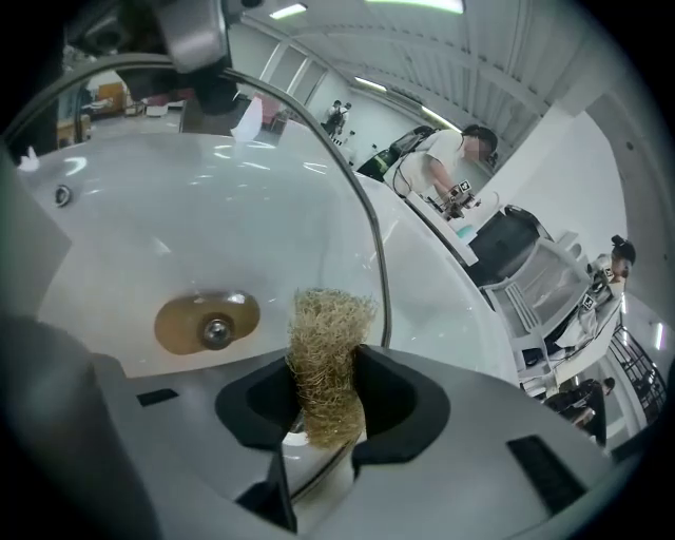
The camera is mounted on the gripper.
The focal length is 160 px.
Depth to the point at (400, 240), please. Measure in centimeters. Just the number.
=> 23.7
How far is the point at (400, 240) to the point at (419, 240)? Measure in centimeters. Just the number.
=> 3.0
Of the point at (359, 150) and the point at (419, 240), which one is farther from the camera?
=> point at (359, 150)
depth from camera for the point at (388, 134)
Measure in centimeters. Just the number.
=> 415.3
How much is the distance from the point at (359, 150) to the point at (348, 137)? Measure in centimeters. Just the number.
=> 74.8
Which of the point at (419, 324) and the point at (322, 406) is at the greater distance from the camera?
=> point at (419, 324)
